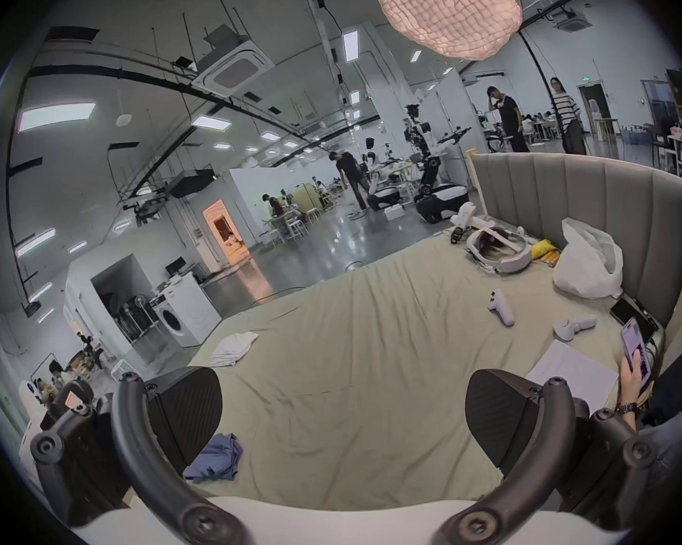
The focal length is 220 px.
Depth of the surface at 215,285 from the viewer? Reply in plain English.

5.73 metres or so.

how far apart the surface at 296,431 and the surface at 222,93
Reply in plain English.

Roughly 4.25 metres in a straight line.

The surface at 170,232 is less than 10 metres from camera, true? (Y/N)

Y

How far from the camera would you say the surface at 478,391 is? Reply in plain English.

Close to 0.08 metres.

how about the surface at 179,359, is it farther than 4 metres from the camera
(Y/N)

N

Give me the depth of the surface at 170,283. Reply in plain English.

2.37 metres.

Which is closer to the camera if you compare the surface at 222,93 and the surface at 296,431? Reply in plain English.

Closer: the surface at 296,431

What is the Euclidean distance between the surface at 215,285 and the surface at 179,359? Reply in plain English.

roughly 3.76 metres

